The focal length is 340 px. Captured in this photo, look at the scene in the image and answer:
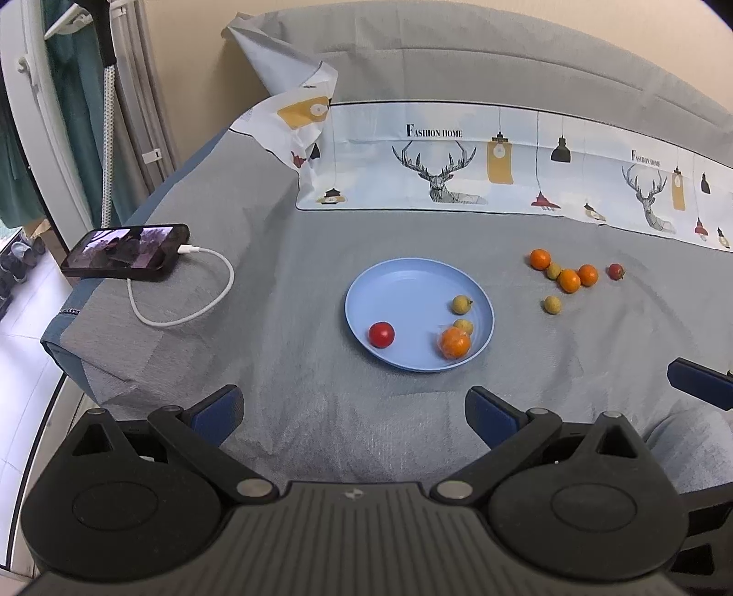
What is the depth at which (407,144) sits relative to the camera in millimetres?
699

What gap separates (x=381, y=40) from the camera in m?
0.564

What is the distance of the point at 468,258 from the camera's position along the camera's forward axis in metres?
0.547

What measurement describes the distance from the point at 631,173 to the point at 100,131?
134.7 centimetres

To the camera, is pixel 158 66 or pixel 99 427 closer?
pixel 99 427

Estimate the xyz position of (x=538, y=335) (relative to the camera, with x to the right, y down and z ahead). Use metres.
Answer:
(0.253, 0.041, 0.428)

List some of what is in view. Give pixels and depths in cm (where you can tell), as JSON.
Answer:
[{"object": "phone", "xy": [126, 251], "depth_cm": 29.3}, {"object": "blue plate", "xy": [403, 284], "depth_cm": 49.2}, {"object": "red tomato", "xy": [381, 333], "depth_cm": 41.0}, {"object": "small red fruit", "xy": [615, 272], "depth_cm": 49.8}, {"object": "printed deer-pattern sheet", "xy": [458, 170], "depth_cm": 71.7}, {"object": "white charging cable", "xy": [184, 319]}]

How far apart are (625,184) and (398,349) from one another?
0.793 m

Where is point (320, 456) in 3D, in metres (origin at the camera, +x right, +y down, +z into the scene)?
(-0.038, 0.156, 0.329)

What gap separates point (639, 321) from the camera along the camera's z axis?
425 millimetres

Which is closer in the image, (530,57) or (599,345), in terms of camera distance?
(599,345)

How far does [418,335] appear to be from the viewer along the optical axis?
433 mm

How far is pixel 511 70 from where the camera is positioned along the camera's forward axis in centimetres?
56.7

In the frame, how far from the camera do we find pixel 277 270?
515mm

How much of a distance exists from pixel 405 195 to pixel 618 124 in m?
0.614

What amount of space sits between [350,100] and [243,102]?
378 millimetres

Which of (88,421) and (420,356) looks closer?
(88,421)

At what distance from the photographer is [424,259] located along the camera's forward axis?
503 mm
